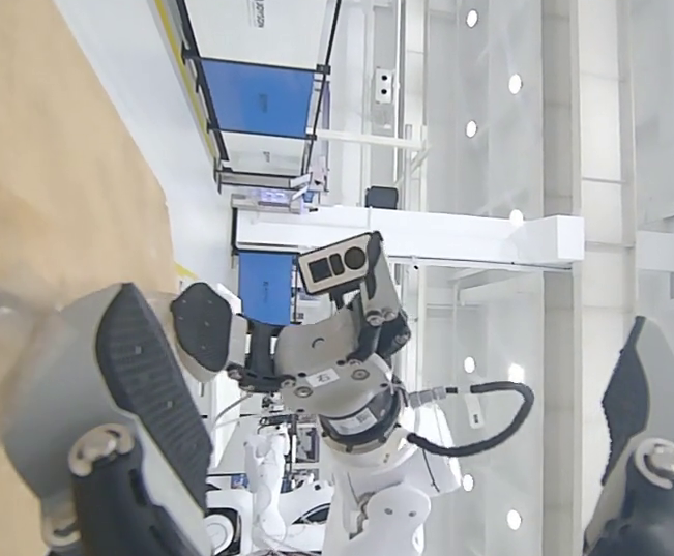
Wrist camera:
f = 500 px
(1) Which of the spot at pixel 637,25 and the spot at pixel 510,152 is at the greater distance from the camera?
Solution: the spot at pixel 510,152
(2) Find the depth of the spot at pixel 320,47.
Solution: 12.4 ft
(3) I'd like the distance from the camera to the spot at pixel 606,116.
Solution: 17.1 ft
